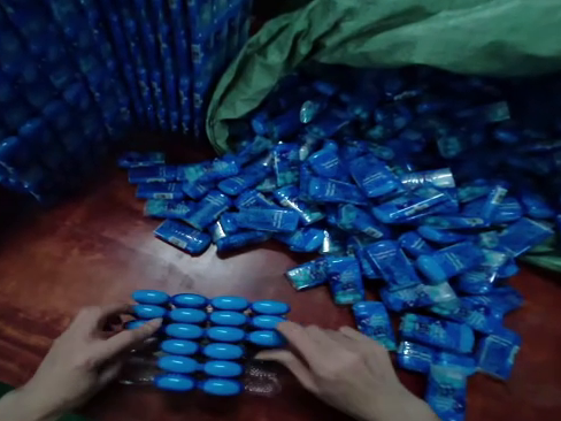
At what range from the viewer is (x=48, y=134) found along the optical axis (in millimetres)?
380

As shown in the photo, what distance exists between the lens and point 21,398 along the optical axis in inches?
9.71

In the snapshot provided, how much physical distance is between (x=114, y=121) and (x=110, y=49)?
0.119 metres

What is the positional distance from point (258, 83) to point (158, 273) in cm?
31.9

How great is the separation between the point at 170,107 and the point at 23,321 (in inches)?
15.81

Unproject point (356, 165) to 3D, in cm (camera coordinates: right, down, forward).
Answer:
(8.6, -6.9, 46.7)

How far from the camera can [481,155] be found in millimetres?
524

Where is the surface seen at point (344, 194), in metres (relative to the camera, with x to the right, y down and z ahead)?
(0.069, -0.022, 0.446)

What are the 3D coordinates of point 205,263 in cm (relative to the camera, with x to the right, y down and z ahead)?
(-9.5, 8.8, 44.1)

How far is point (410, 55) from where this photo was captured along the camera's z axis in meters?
0.392

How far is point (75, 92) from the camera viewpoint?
0.399 meters

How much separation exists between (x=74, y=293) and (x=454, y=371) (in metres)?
0.428

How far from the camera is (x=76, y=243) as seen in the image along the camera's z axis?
1.391ft

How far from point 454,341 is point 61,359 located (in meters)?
0.386

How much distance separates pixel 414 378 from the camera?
411mm

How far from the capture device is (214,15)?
0.389 m

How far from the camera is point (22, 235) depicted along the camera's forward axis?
16.46 inches

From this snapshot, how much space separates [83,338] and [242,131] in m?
0.382
